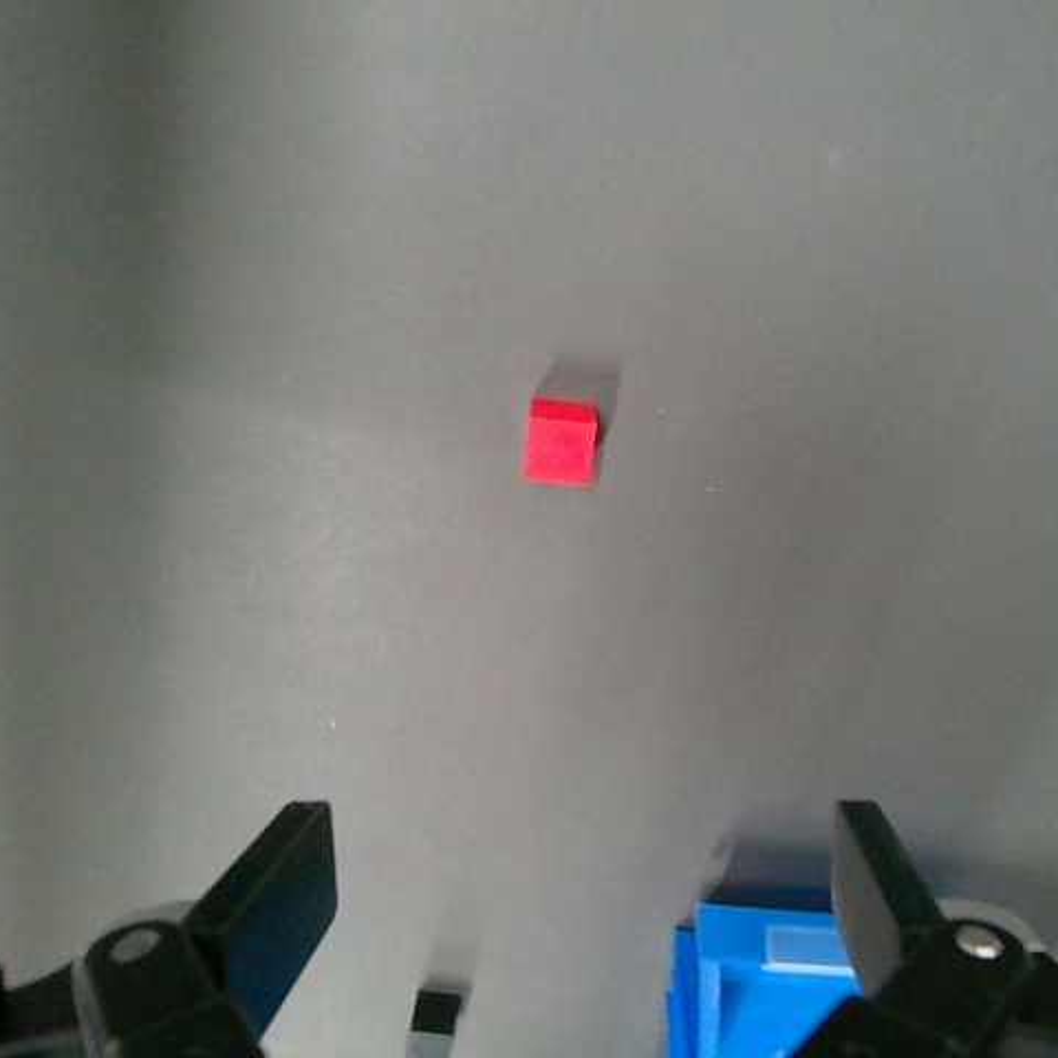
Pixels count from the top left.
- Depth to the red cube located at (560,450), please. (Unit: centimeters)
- 45.9 cm
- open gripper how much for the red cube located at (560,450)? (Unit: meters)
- 0.036 m
